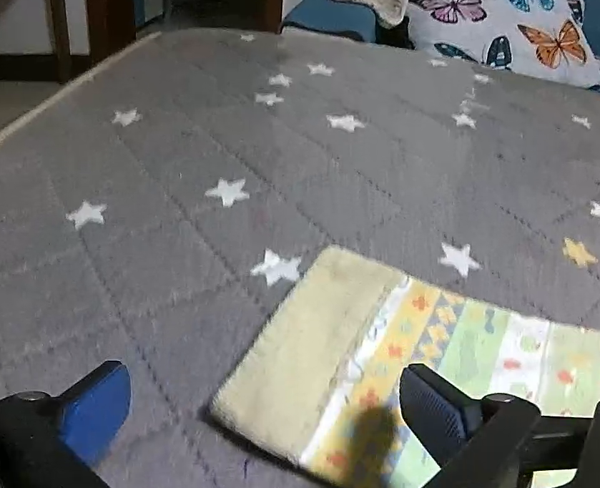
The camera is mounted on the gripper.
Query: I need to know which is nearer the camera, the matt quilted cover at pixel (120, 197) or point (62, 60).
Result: matt quilted cover at pixel (120, 197)
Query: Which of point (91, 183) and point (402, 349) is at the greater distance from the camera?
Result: point (91, 183)
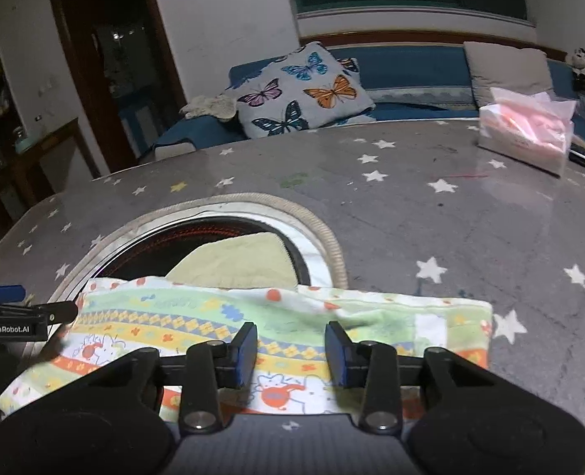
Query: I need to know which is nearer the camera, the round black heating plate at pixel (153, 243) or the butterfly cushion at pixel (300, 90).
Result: round black heating plate
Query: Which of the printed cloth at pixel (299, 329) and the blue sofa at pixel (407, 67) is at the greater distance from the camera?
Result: blue sofa
